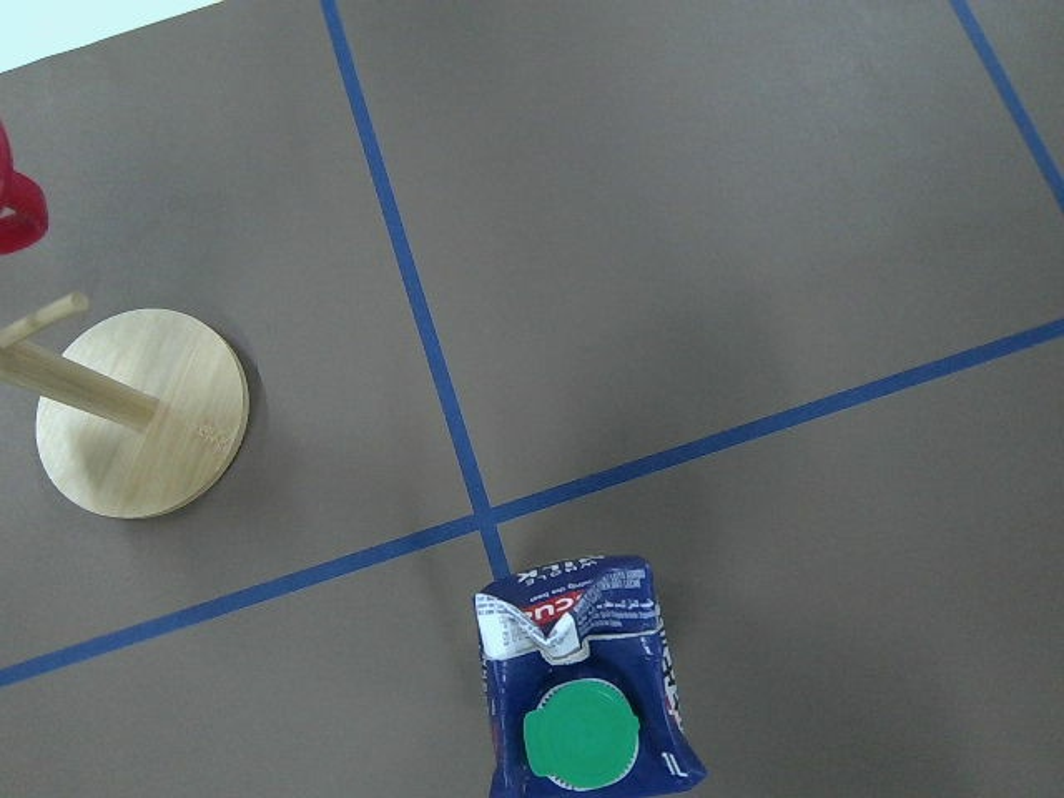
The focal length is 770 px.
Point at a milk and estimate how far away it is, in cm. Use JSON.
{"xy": [582, 659], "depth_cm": 25.1}
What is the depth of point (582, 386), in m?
0.46
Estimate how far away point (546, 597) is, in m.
0.29
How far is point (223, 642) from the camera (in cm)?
44.0
